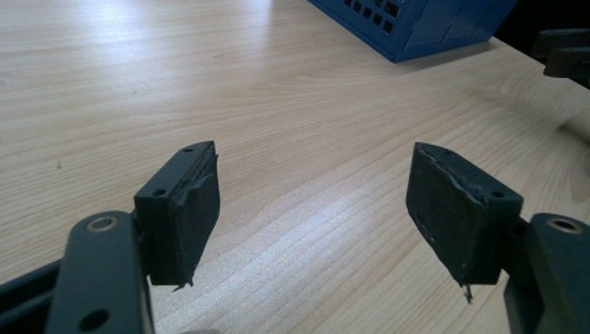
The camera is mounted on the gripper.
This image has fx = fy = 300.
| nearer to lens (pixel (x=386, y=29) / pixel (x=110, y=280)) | pixel (x=110, y=280) |
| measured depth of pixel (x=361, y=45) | 0.368 m |
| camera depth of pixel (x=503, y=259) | 0.072 m |
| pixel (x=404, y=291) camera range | 0.170 m |
